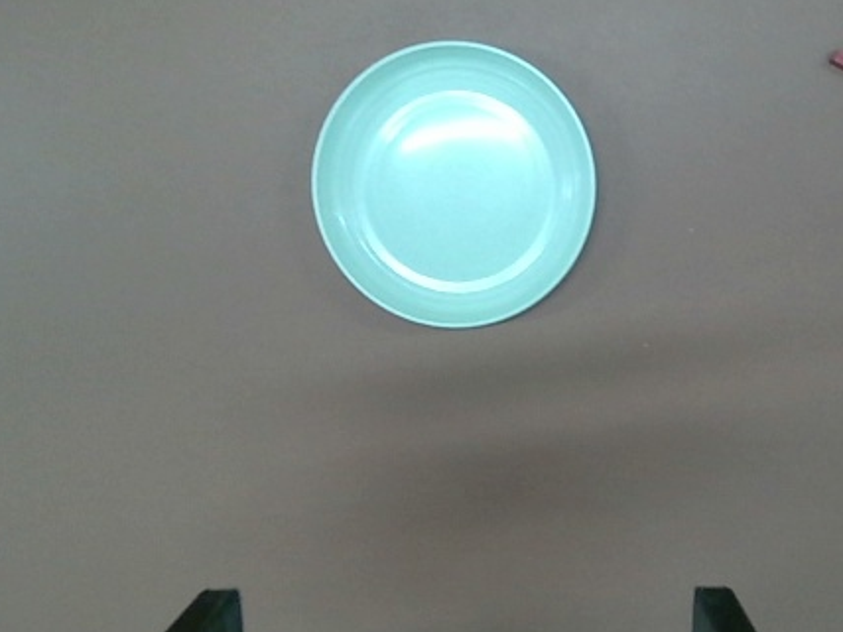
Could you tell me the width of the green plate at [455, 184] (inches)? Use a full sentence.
Width-wise, the green plate at [455, 184] comes in at 7.9 inches.
